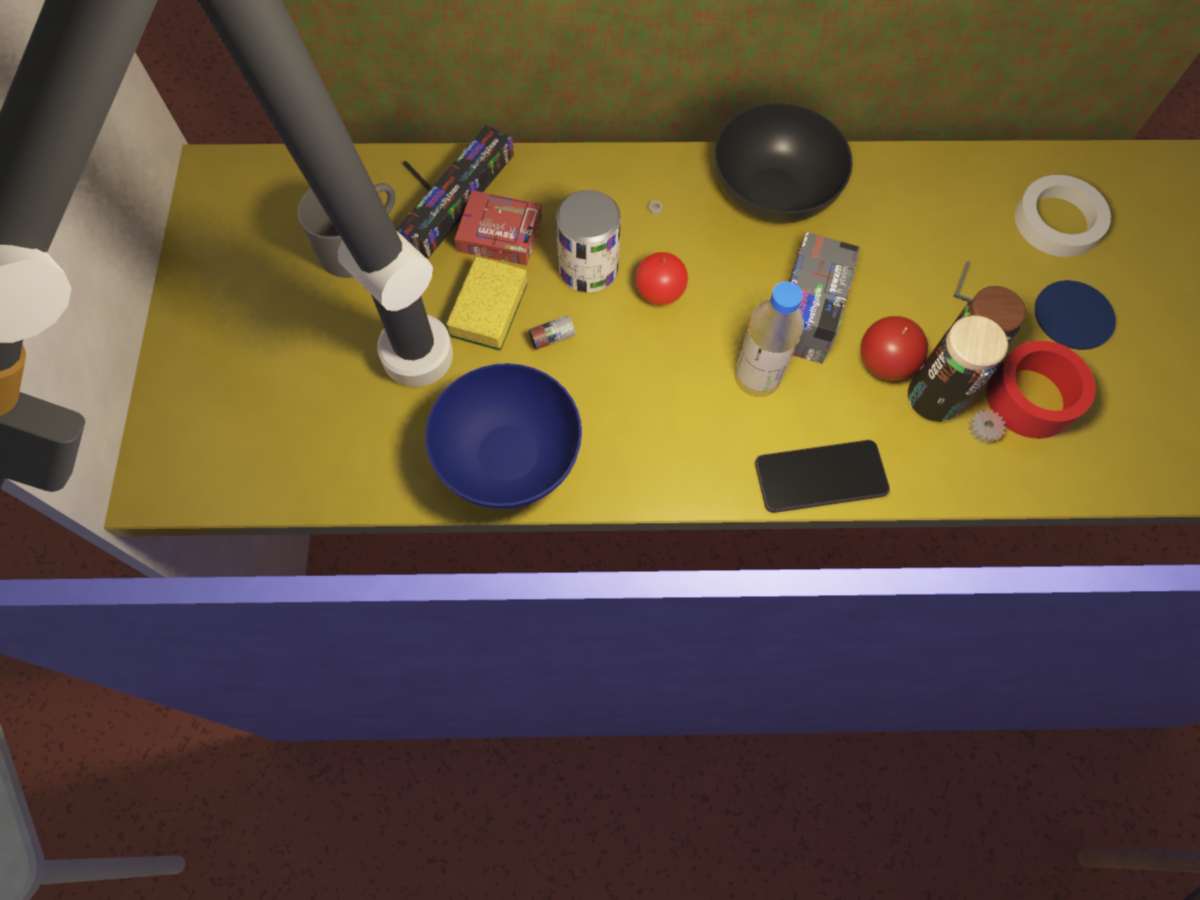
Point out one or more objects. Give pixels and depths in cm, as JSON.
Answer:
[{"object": "hex key", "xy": [961, 282], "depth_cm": 113.4}]

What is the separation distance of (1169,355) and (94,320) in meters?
1.237

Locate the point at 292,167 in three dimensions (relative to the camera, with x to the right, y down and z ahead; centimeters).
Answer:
(-40.3, -37.0, 119.9)

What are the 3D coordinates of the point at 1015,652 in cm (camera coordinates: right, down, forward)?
(42.3, 20.6, 93.3)

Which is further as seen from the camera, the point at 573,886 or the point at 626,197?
the point at 573,886

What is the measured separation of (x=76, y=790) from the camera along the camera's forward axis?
5.153 feet

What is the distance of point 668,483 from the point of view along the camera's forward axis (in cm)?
103.1

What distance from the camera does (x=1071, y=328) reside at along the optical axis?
111.1 centimetres

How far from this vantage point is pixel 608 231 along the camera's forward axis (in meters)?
1.032

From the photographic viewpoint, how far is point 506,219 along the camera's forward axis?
113.6 centimetres

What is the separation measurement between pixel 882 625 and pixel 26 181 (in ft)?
2.341

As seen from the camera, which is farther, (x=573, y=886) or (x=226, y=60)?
(x=226, y=60)

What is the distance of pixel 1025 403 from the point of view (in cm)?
102.2

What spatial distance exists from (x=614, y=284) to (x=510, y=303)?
0.137 m

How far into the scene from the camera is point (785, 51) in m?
1.533

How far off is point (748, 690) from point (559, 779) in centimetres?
57.8

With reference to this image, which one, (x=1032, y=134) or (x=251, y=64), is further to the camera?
(x=1032, y=134)

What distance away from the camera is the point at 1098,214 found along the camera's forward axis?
1154 mm
